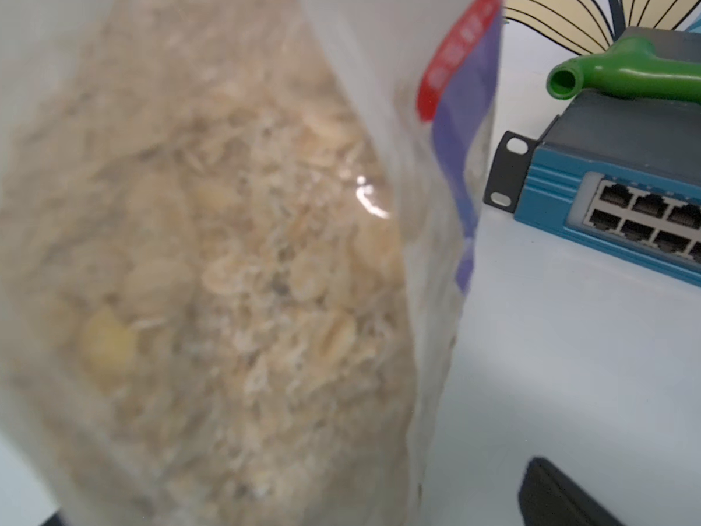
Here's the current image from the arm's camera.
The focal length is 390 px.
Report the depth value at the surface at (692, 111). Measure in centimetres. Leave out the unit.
23

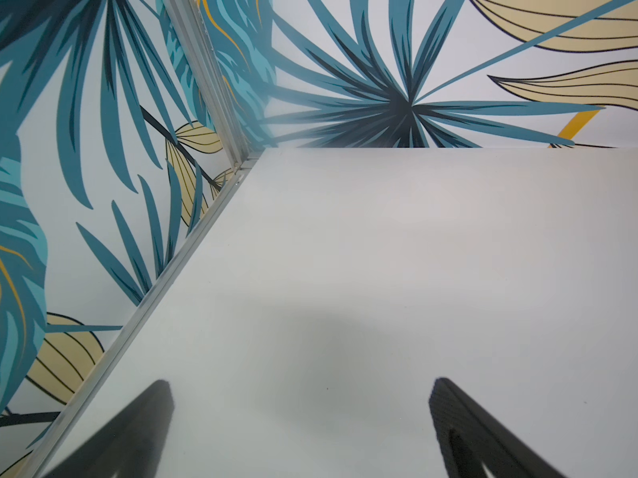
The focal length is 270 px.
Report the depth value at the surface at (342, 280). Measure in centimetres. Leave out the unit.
29

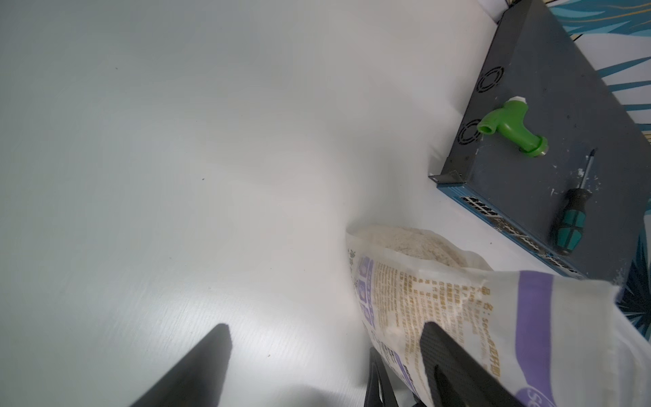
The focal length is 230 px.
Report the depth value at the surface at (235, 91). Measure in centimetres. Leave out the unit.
23

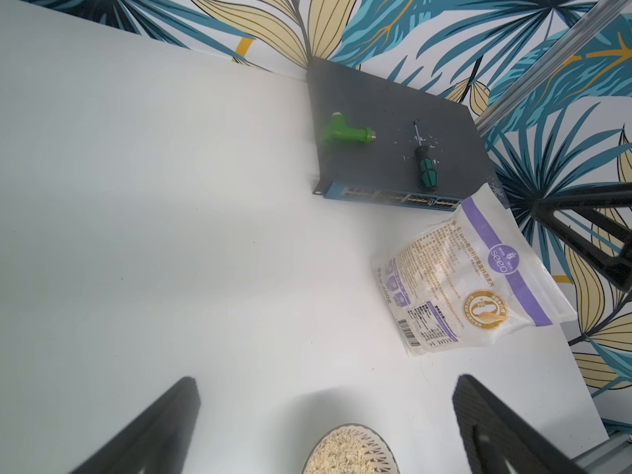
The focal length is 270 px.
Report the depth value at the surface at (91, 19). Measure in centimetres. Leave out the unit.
44

